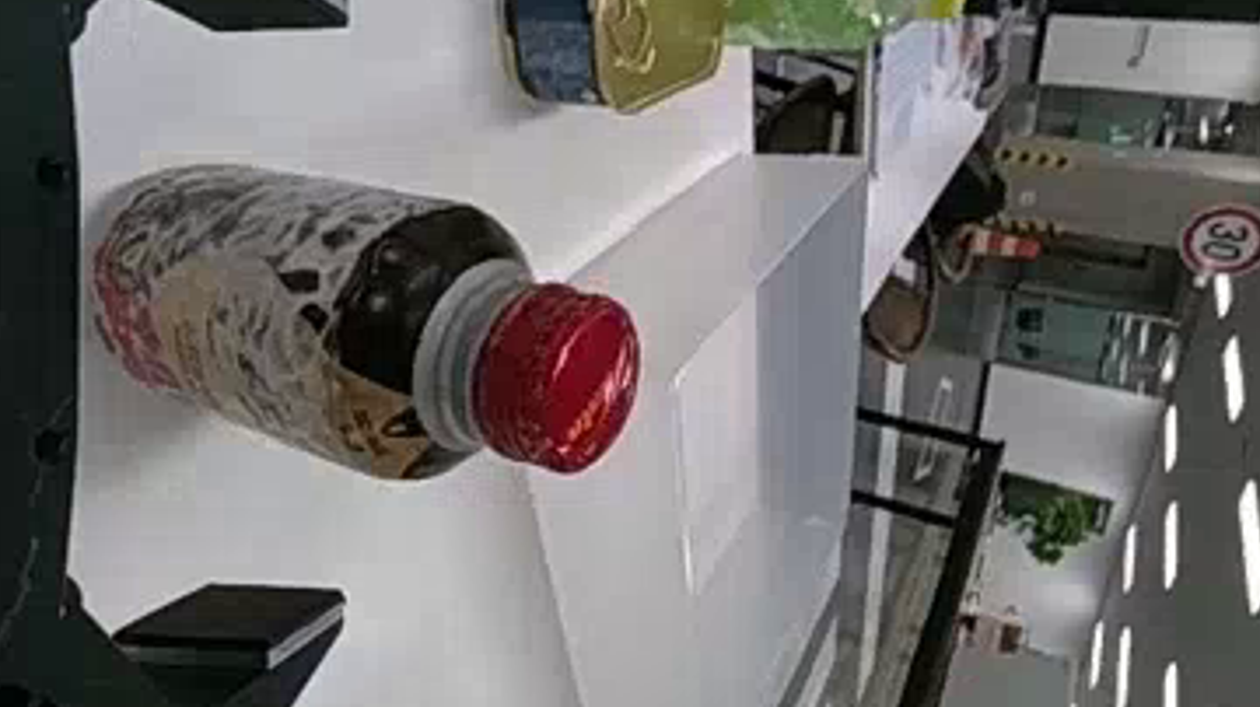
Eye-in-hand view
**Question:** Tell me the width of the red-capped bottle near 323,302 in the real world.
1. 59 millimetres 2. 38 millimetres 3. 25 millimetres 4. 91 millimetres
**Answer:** 1

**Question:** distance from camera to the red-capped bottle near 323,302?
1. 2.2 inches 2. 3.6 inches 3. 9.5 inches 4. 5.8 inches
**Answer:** 4

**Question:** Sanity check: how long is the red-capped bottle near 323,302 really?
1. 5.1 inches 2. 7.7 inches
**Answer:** 1

